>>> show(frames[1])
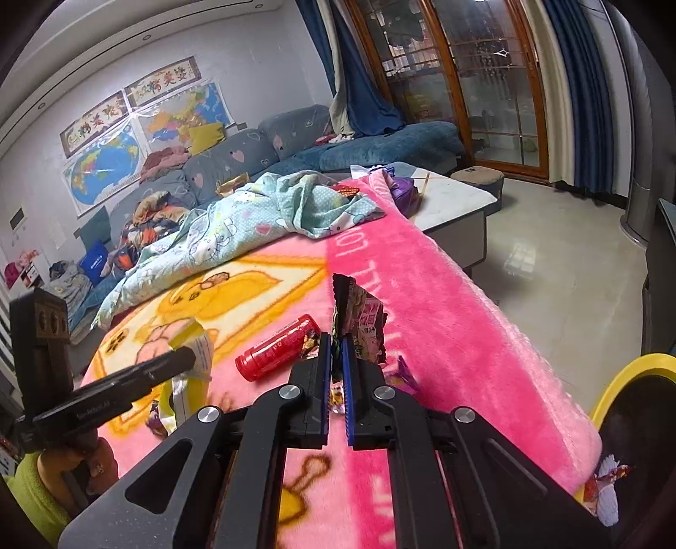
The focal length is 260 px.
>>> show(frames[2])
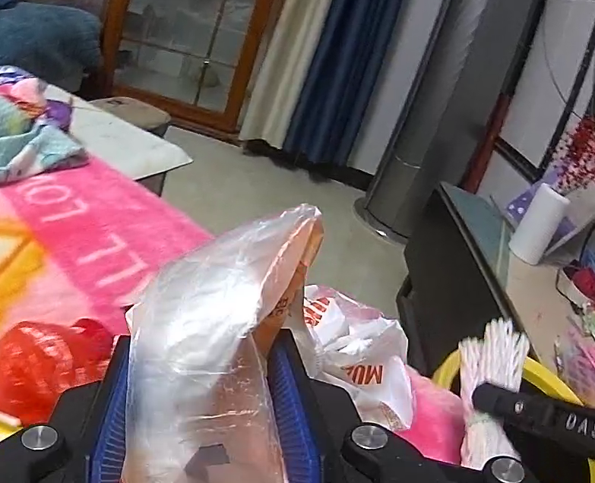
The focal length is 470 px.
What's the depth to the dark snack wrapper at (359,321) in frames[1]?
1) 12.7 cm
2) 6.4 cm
1
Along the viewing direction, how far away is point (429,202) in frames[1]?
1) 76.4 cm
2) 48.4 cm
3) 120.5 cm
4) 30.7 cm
1
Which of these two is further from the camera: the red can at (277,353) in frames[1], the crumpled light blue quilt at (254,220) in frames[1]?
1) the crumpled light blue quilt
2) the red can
1
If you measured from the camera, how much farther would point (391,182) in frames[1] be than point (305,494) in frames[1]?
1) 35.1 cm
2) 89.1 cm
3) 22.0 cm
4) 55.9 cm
4
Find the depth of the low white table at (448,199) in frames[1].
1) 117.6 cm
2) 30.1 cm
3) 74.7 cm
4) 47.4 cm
3
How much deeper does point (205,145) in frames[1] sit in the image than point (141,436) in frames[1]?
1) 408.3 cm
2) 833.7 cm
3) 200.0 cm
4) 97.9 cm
3
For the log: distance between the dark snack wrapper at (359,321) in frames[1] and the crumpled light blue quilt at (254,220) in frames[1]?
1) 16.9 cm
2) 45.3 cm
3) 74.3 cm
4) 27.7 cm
2
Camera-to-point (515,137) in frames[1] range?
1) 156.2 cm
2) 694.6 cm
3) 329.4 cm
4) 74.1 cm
1
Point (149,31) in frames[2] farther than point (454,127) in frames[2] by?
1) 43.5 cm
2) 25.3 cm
1
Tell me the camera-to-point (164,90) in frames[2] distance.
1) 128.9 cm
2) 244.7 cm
2
